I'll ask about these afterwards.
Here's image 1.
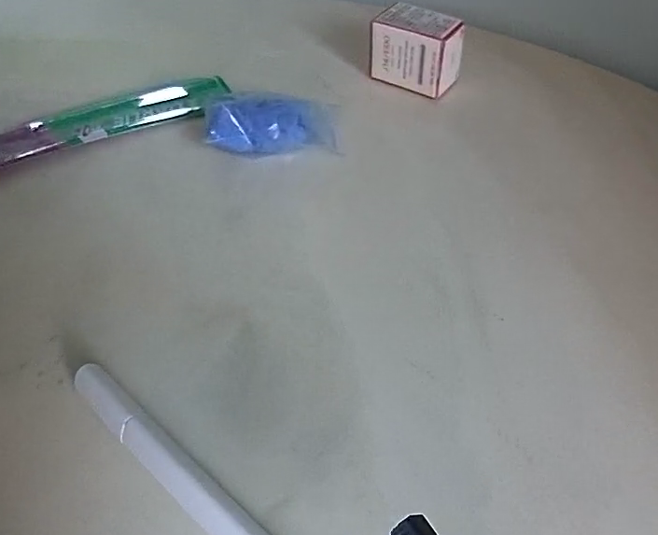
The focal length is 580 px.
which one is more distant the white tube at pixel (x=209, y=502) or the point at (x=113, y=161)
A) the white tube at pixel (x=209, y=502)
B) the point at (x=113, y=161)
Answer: B
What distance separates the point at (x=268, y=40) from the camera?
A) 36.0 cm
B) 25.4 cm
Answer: A
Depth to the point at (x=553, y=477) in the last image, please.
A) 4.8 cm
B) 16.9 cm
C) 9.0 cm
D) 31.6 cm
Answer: B
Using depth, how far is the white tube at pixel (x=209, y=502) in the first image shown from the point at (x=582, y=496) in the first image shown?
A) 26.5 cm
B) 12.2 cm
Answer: B
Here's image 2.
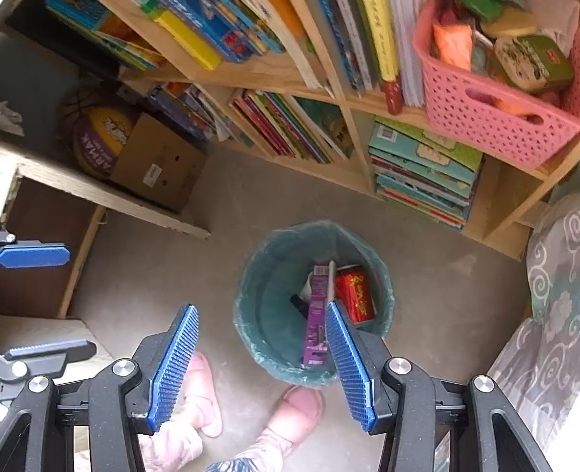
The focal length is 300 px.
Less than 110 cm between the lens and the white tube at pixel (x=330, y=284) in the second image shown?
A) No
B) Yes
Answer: B
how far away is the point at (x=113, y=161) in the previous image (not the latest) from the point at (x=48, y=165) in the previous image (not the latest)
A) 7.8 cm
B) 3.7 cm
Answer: B
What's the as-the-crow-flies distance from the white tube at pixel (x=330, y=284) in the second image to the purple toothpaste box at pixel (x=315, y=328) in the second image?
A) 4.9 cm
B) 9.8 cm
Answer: B
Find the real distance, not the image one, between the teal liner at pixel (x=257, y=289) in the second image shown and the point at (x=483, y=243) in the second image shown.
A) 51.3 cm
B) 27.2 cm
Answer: A
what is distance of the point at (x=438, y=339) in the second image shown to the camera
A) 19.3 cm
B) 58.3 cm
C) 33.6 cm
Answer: B
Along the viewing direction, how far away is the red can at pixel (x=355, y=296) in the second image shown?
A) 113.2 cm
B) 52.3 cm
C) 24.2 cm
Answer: B
